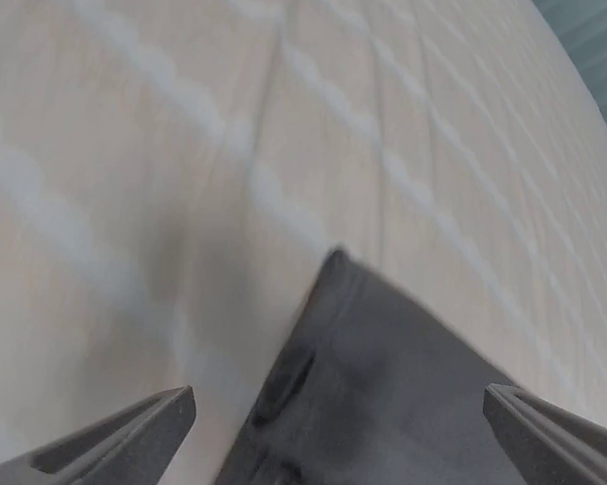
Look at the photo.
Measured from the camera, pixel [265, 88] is 15.8 cm away.
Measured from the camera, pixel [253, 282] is 13.5 cm away.
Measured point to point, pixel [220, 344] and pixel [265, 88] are 12.7 cm apart.
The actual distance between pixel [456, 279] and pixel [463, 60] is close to 24.5 cm.
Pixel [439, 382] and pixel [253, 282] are 11.6 cm apart.
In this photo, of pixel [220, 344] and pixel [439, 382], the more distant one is pixel [439, 382].
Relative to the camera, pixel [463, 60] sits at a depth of 28.3 cm.
